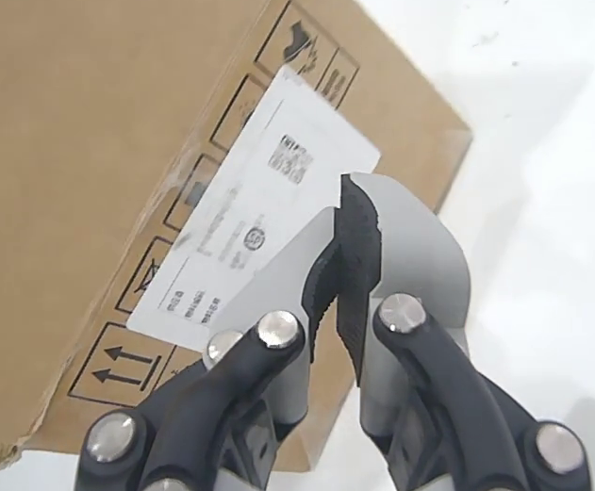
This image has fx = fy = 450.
> Is the label at 247,172 nearer than 100 millimetres to the camera or not? (yes/no)
No
> Which one is more distant from the lens: point 551,7 or point 209,264?
Point 551,7
> How much distance separates the camera from point 119,346?
193 millimetres
> Tell me the distance between the camera and point 103,128.
165 millimetres
